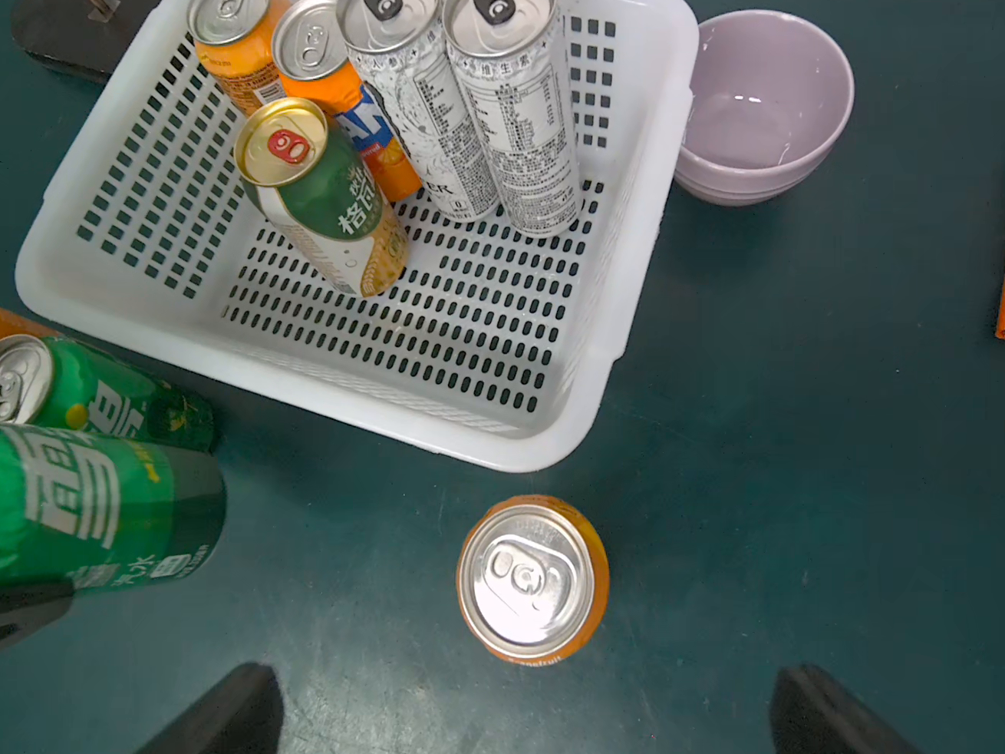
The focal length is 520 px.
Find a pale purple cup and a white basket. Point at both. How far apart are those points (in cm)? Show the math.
Pale purple cup: pixel (773, 76), depth ≈ 34.7 cm
White basket: pixel (466, 364), depth ≈ 36.2 cm
Difference in the image plane ≈ 27.4 cm
Depth difference = 36.2 - 34.7 = 1.5 cm
Straight-line distance = sqrt(difference in the image plane^2 + depth difference^2) = sqrt(27.4^2 + 1.5^2) = 27.4 cm
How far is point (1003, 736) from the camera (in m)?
0.27
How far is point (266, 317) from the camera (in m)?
0.39
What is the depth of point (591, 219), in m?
0.38
